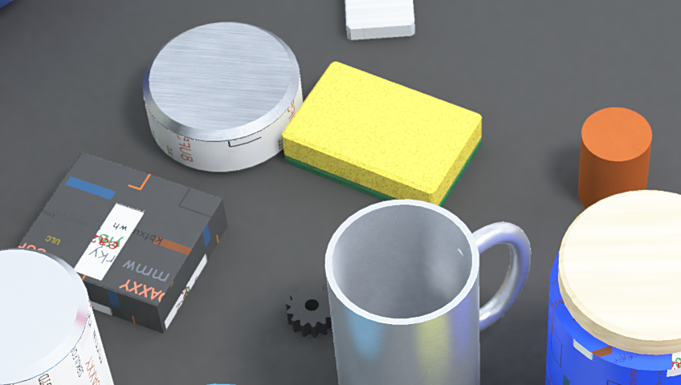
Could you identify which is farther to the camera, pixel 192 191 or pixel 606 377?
pixel 192 191

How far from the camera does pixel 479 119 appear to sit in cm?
101.9

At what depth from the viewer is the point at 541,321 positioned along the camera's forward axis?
966 millimetres

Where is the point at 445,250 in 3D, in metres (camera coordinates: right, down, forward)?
(0.049, 0.027, 0.896)

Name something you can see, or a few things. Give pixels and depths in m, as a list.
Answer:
- gear (304, 313): 0.966 m
- sponge (381, 137): 1.013 m

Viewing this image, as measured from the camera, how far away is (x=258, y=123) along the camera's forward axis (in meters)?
1.013

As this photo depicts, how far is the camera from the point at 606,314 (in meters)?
0.812

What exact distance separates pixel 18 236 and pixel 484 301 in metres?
0.250

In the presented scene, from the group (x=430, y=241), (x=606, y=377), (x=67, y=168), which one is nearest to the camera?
(x=606, y=377)

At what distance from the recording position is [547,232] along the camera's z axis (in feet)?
3.281

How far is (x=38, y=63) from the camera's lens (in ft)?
3.591

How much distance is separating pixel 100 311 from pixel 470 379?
0.666 feet

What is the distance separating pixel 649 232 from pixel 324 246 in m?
0.219

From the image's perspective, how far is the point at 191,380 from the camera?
958 mm

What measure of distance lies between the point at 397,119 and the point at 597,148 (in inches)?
4.45

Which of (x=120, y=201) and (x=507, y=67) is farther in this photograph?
(x=507, y=67)

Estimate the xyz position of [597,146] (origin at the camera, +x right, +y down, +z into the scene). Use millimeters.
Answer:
(129, -23, 971)

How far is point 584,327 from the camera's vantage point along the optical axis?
2.701 feet
